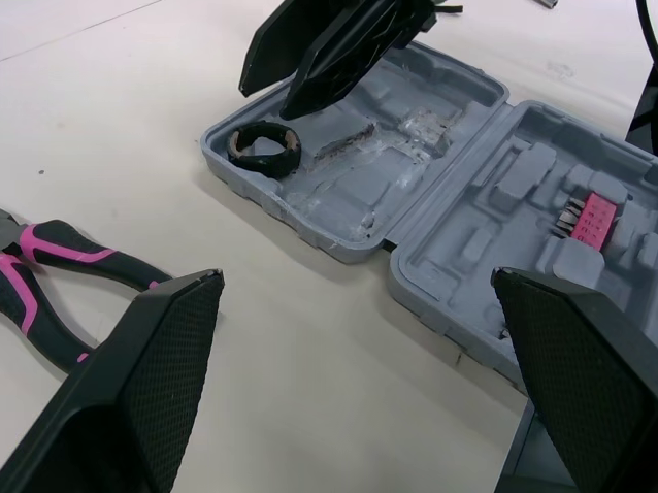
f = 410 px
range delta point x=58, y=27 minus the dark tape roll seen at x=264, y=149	8.0 cm
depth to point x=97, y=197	22.4 cm
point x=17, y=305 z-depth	16.6 cm
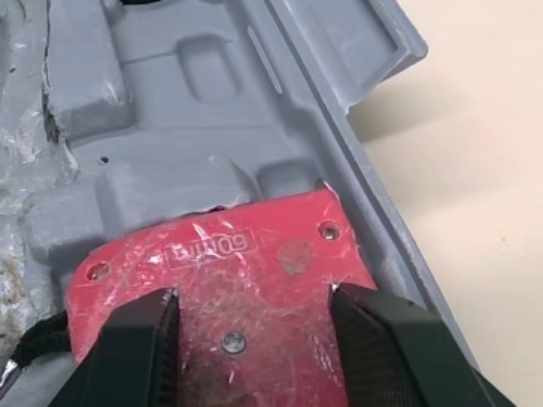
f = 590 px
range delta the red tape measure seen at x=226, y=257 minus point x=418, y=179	-4.1 cm
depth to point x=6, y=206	13.2 cm
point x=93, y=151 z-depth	13.9 cm
